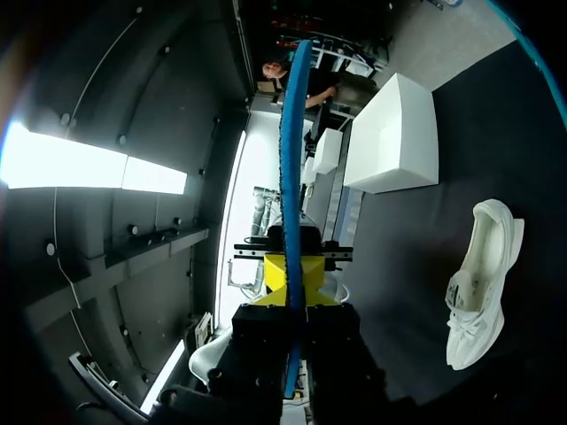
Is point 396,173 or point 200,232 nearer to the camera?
point 396,173

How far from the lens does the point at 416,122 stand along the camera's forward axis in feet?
1.144

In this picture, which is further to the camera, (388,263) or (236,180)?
(236,180)

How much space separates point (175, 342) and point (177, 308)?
3.488ft

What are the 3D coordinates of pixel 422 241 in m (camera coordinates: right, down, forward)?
(0.327, 0.061, 0.406)

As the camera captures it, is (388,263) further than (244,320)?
Yes

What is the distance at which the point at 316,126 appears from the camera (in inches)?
130.86

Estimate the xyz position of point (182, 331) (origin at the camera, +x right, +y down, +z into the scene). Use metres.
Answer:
(-3.313, 3.303, 3.904)

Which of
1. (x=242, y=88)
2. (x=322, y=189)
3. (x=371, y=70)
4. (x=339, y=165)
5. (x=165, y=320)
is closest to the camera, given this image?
(x=339, y=165)

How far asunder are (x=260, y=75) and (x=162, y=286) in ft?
17.980

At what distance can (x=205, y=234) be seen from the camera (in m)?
4.493

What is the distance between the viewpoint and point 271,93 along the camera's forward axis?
14.189ft

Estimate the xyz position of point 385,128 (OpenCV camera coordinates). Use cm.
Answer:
(23.9, -24.0, 41.9)

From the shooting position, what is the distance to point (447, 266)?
0.981 ft

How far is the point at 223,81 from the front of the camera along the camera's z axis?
128.30 inches

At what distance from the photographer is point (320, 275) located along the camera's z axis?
0.138 metres

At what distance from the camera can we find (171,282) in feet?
11.475

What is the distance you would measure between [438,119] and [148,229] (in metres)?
3.695

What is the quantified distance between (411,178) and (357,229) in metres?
0.469

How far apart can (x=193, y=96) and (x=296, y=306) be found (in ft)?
13.784

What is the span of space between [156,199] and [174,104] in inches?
68.33

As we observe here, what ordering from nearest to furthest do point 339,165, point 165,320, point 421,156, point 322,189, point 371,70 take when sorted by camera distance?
1. point 421,156
2. point 339,165
3. point 322,189
4. point 371,70
5. point 165,320

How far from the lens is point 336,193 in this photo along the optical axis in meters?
1.318
